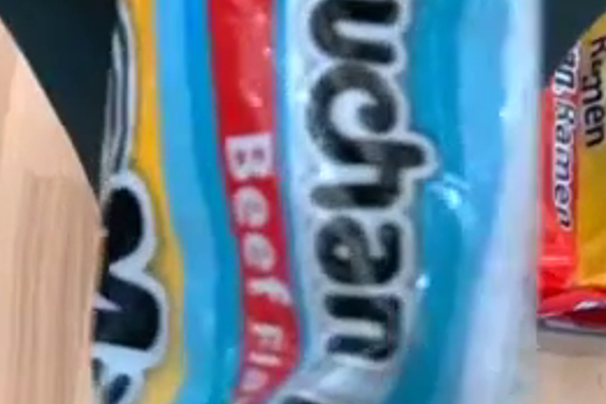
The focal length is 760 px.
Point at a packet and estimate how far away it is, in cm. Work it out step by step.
Position in the image: (309, 351)
Endpoints: (105, 277), (529, 287)
Size in the image = sqrt((529 - 105)**2 + (287 - 277)**2) = 424 px
True size ~ 3.4 cm
Depth = focal length * true size / size in the image = 760 * 3.4 / 424 = 6.1 cm
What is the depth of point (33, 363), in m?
0.298
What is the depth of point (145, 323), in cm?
6.2
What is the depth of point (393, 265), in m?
0.058
